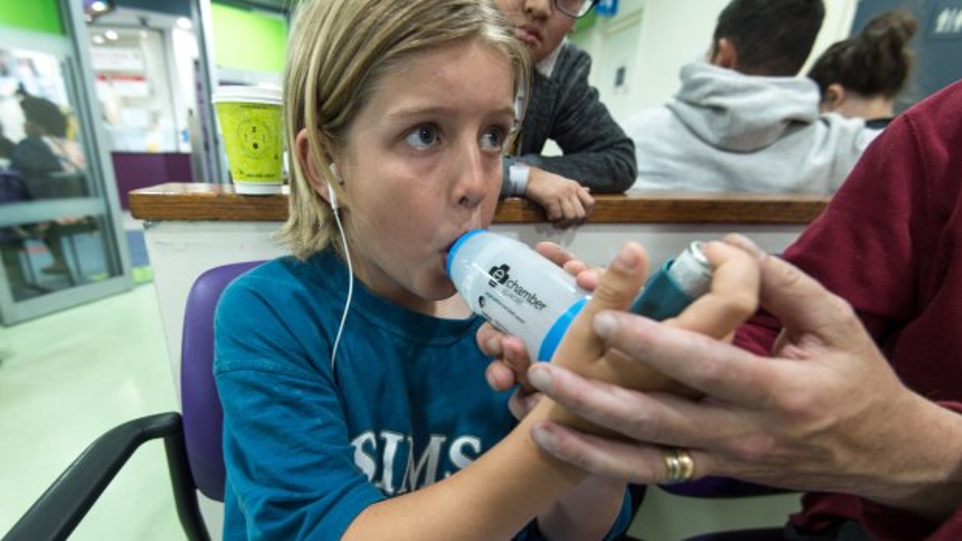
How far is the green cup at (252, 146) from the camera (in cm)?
67.8
